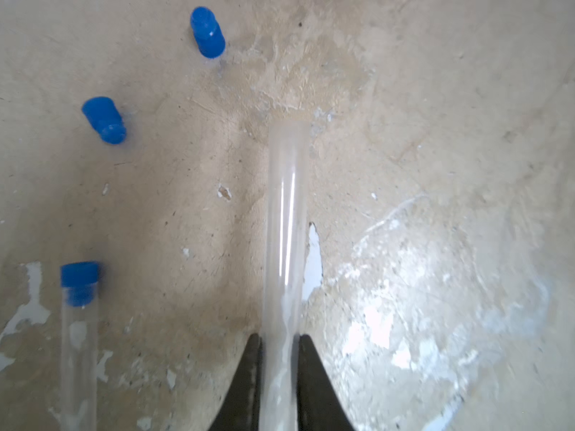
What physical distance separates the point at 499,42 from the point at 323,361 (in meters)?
0.196

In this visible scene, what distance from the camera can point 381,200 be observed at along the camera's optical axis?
0.137 m

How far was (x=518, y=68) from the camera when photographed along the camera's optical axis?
14.1 centimetres

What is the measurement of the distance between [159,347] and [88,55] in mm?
168

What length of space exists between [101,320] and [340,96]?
18.1 centimetres

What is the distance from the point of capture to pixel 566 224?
0.448 ft

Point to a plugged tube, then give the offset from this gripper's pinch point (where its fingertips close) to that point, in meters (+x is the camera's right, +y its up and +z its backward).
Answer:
[79,336], offset (-0.114, -0.014, -0.037)

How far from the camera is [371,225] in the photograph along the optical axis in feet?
0.448

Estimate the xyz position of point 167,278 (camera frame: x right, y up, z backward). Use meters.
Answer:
(-0.068, -0.033, -0.135)

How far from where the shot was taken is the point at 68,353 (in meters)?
0.132

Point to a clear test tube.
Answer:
(284, 223)

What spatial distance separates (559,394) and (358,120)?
17.1 cm

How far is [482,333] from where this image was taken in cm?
13.3

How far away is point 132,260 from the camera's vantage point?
0.136 meters

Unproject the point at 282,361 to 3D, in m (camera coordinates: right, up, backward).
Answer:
(-0.002, -0.044, -0.079)

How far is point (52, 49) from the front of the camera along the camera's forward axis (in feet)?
0.469
